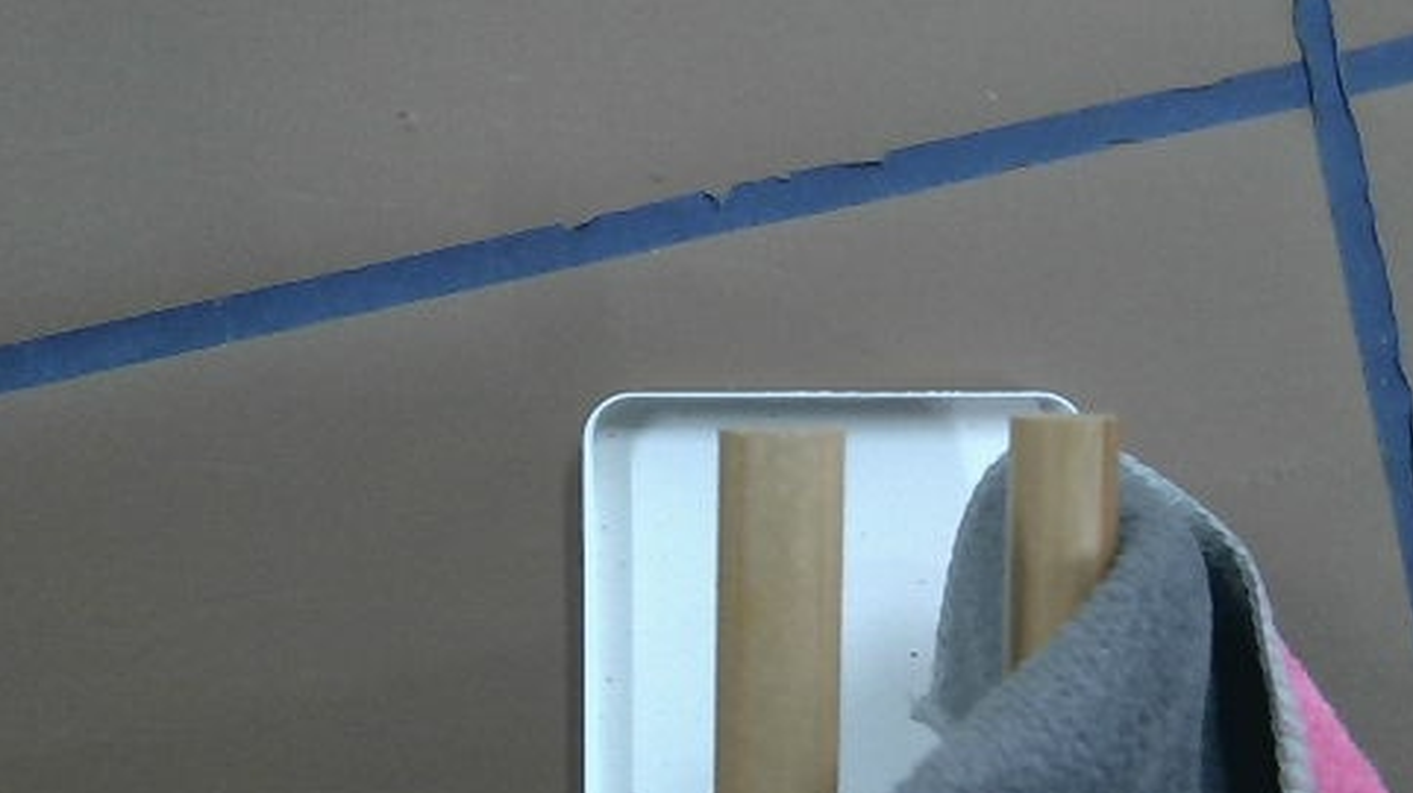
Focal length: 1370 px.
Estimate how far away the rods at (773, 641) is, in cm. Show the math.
True span: about 1.5 cm
Edge pixels: (719, 641), (842, 642)
Apparent span = sqrt((842 - 719)^2 + (642 - 641)^2) = 123 px
Distance from the camera = focal length * true span / apparent span = 1370 * 1.5 / 123 = 16.7 cm
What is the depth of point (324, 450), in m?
0.29
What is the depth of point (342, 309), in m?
0.29
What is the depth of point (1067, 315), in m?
0.30
